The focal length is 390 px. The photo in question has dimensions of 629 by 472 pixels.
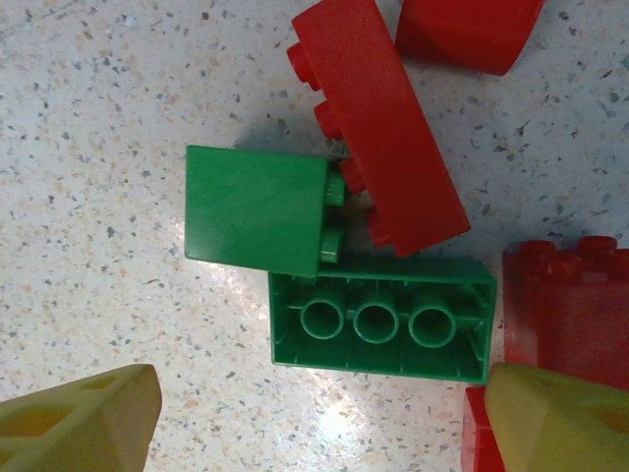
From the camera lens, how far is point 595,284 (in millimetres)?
91

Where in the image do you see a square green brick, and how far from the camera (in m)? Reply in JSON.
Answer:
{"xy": [256, 209], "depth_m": 0.102}

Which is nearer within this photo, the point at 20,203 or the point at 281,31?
the point at 281,31

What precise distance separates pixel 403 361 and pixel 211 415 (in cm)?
9.0

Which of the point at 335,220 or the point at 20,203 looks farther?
the point at 20,203

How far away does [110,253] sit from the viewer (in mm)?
151

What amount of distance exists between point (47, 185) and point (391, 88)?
13.8 centimetres

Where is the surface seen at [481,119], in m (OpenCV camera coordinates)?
(0.050, -0.036, 0.115)

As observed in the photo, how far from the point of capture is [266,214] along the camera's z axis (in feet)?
0.335

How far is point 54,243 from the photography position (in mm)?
155

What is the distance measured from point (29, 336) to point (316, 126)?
157mm

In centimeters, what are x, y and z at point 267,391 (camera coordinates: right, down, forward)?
(-1.9, 6.0, 15.2)

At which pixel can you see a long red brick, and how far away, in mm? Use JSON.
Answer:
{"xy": [378, 147], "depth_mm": 93}

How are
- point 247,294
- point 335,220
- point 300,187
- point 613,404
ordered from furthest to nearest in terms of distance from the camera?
1. point 247,294
2. point 335,220
3. point 300,187
4. point 613,404

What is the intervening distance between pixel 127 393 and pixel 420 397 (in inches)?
4.00

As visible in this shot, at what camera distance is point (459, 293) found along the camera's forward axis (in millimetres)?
115

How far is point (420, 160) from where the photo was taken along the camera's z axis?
9.1cm

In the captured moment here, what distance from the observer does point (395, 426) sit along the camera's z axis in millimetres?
144

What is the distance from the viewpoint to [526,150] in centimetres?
11.5
